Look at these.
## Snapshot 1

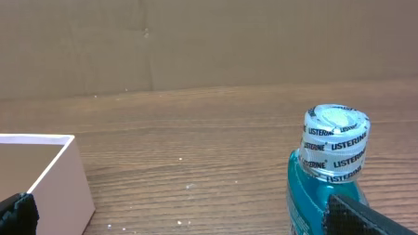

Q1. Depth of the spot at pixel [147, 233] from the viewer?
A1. 0.316m

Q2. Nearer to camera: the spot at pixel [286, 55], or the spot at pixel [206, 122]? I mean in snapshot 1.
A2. the spot at pixel [206, 122]

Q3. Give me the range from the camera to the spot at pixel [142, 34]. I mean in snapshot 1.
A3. 0.570m

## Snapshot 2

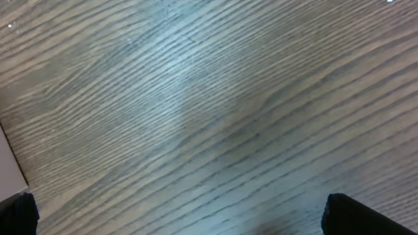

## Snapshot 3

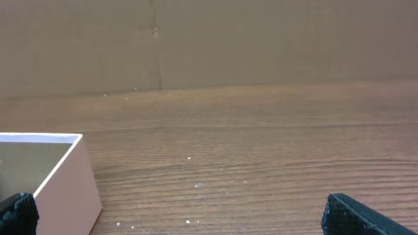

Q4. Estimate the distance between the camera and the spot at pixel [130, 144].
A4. 0.460m

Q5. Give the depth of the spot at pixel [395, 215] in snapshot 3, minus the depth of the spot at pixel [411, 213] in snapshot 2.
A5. 0.066m

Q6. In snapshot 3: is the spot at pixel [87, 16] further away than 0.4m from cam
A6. yes

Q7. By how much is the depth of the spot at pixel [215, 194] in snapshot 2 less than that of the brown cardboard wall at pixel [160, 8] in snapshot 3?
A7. 0.284m

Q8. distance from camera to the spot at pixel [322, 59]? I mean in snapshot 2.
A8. 0.244m

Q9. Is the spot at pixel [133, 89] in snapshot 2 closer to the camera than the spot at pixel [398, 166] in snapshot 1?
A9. yes

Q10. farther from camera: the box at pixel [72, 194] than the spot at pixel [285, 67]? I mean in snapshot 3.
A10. no

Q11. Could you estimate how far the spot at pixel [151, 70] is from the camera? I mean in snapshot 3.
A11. 0.611m

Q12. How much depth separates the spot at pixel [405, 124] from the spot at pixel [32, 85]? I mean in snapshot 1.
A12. 0.135m

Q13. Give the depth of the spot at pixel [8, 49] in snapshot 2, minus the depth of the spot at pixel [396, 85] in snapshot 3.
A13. -0.344m

